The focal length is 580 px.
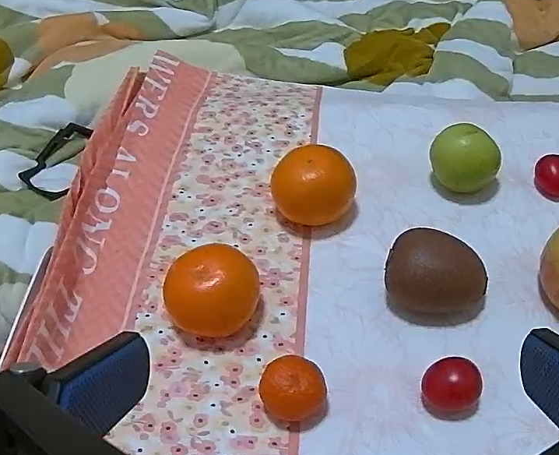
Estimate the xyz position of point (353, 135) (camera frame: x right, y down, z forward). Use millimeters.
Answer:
(62, -78, 486)

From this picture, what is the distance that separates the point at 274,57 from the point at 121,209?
0.531 metres

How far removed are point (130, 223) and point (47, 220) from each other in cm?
33.7

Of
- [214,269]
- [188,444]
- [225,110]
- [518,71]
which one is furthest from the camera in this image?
[518,71]

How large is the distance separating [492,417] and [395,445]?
5.8cm

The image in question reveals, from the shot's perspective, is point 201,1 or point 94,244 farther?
point 201,1

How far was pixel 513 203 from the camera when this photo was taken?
0.417 m

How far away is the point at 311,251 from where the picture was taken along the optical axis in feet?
1.312

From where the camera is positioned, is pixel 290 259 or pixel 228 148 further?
pixel 228 148

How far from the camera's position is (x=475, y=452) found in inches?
11.37

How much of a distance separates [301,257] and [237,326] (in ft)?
0.250

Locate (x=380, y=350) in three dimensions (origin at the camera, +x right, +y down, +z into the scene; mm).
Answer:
(60, 74, 342)

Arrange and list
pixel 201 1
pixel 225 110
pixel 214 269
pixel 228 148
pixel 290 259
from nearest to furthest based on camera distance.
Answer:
pixel 214 269 → pixel 290 259 → pixel 228 148 → pixel 225 110 → pixel 201 1

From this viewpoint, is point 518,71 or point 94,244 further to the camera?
point 518,71

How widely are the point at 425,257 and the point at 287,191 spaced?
0.348 ft

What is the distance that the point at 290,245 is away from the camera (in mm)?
404

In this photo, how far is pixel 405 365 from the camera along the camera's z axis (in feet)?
1.091

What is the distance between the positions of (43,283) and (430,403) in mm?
242

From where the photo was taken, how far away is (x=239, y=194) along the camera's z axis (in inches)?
17.47

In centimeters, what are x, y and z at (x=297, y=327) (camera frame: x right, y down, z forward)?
(1.0, 6.2, 35.7)

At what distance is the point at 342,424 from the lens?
1.017 feet

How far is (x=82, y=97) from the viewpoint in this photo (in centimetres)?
83.9

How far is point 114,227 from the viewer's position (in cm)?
42.7
